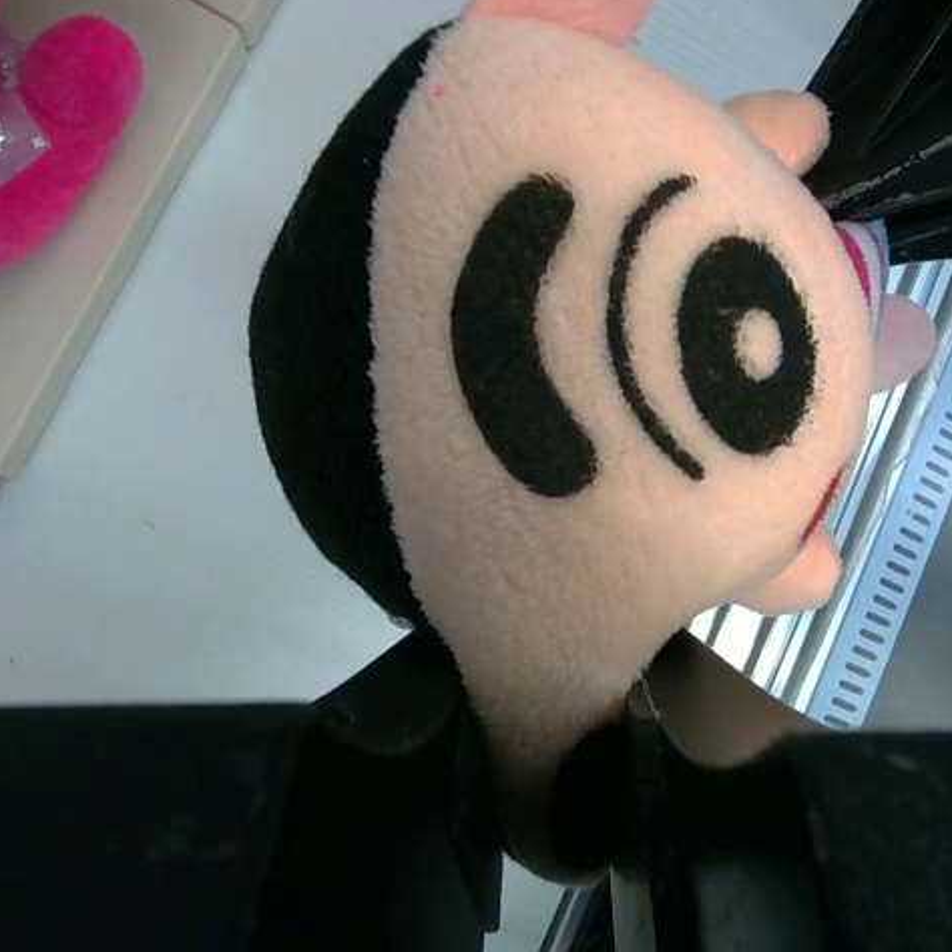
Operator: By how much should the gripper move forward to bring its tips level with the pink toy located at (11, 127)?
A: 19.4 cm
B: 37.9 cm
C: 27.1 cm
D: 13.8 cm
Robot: A: 19.4 cm
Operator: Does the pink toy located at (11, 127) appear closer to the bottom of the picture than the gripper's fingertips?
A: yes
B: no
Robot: B: no
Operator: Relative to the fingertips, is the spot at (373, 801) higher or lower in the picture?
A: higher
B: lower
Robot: B: lower
